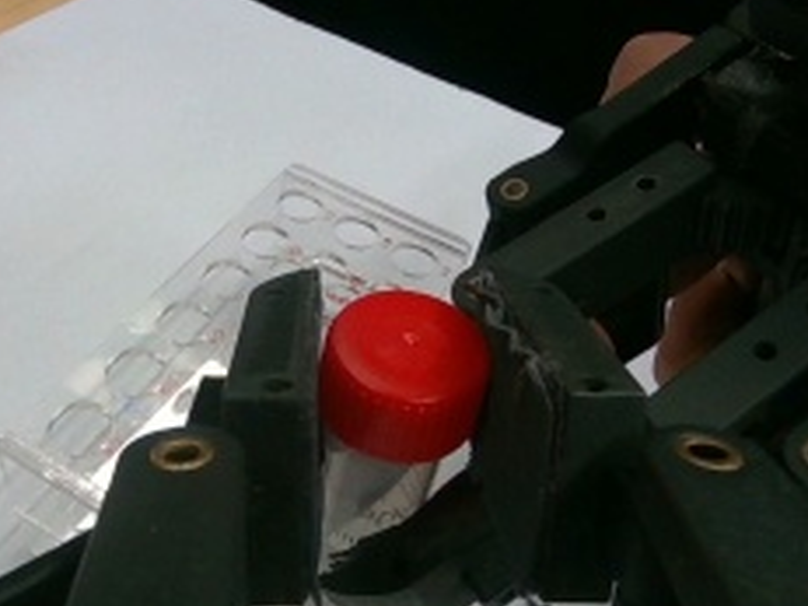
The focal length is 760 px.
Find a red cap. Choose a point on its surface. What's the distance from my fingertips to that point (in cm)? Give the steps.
Where the fingertips would meet: pixel (393, 361), depth: about 11.4 cm
Red cap: pixel (404, 369), depth: about 8.5 cm
Ahead = object depth - fingertip depth = 8.5 - 11.4 = -2.9 cm
Right of the fingertips: about -0.1 cm
Down from the fingertips: about -0.1 cm
Distance = sqrt(ahead^2 + right^2 + down^2) = sqrt((-2.9)^2 + (-0.1)^2 + (-0.1)^2) = 2.9 cm
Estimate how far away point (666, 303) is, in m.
0.160
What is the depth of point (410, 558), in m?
0.108
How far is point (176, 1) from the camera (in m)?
0.520
